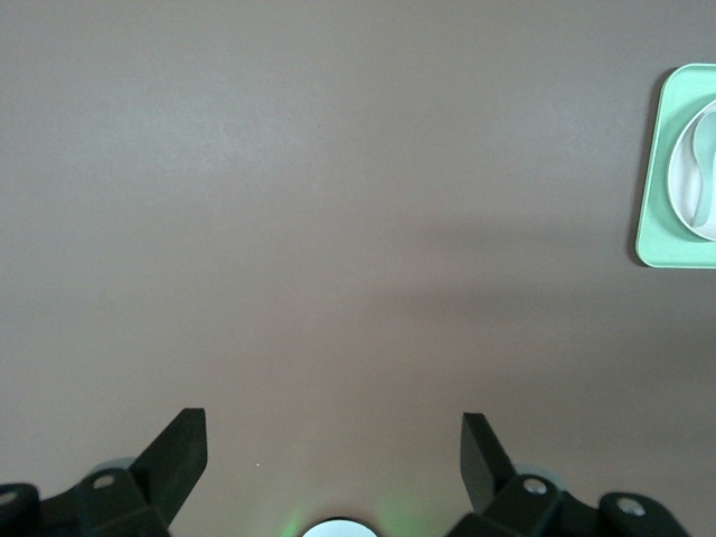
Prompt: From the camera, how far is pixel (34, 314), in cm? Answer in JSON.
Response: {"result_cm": 60}

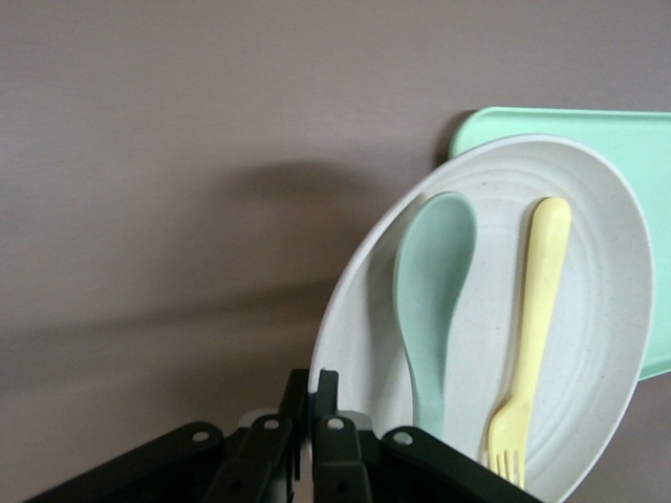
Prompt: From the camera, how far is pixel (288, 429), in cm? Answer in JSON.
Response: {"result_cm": 12}

